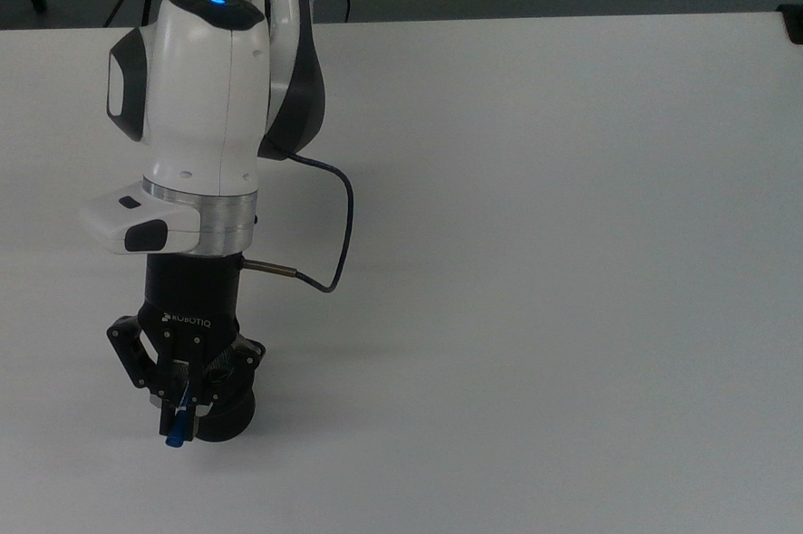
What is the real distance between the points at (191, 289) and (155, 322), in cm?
6.2
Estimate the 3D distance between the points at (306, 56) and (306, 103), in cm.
4.0
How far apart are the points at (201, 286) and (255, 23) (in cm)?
19.5
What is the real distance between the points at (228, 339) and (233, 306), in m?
0.029
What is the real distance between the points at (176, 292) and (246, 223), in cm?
7.6
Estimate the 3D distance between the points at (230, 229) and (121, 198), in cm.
8.2
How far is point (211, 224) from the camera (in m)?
0.593
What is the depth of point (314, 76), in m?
0.673
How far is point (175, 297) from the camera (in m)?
0.621
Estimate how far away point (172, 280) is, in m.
0.618
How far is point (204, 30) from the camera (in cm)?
54.3
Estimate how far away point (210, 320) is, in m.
0.654
